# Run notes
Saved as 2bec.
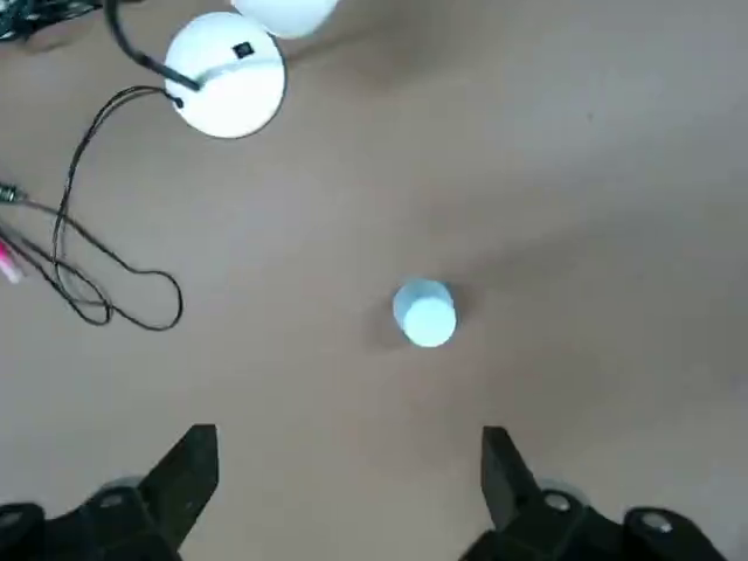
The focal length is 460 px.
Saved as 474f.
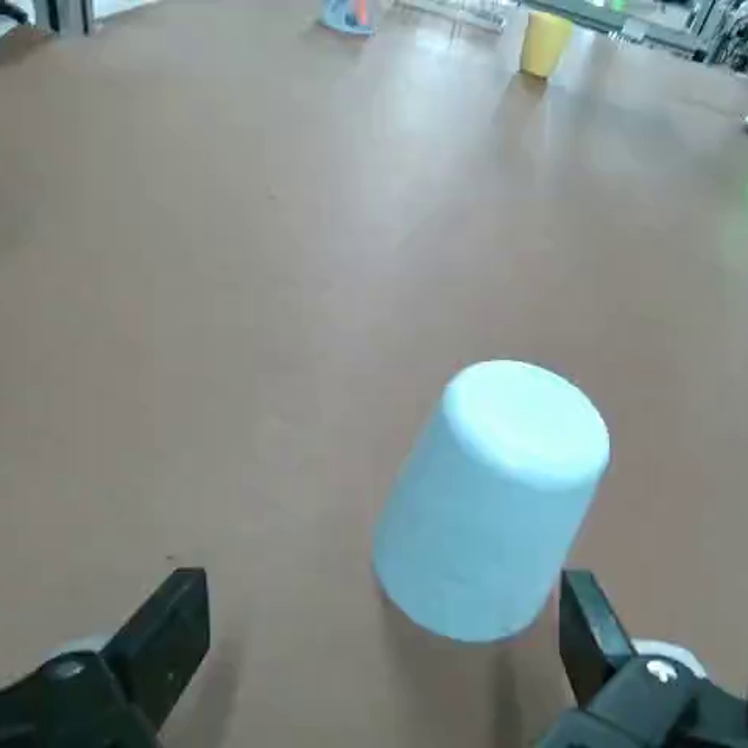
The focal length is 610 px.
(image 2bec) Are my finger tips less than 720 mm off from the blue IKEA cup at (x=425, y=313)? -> Yes
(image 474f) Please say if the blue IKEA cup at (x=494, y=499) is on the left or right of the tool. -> right
